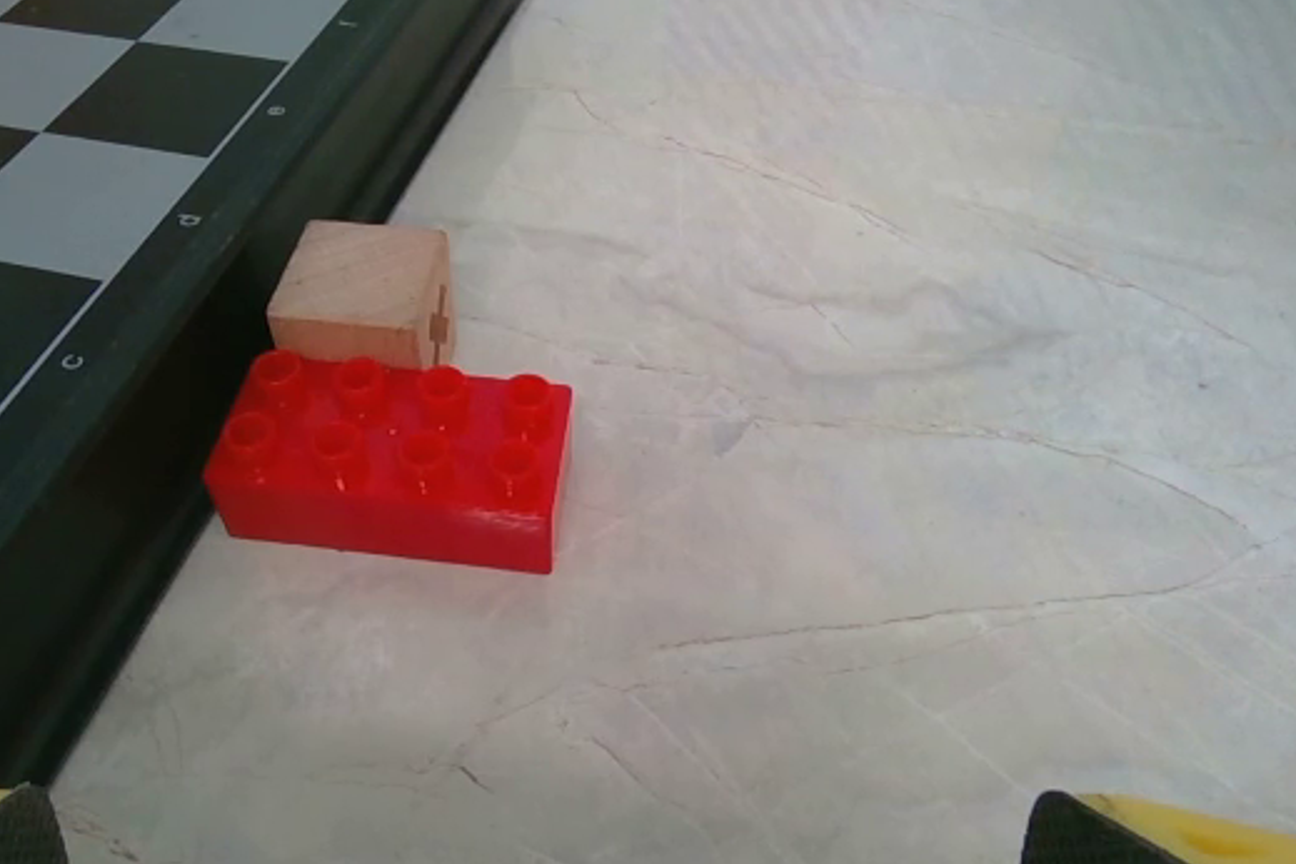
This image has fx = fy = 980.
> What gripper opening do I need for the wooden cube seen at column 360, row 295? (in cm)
Approx. 3.6 centimetres
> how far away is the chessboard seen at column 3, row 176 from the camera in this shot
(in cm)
Approx. 19.7 centimetres
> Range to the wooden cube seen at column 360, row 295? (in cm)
Approx. 18.9 centimetres
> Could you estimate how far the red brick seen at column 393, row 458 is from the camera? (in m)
Approx. 0.179 metres
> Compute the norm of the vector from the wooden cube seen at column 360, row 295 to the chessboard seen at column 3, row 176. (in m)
Approx. 0.079 metres
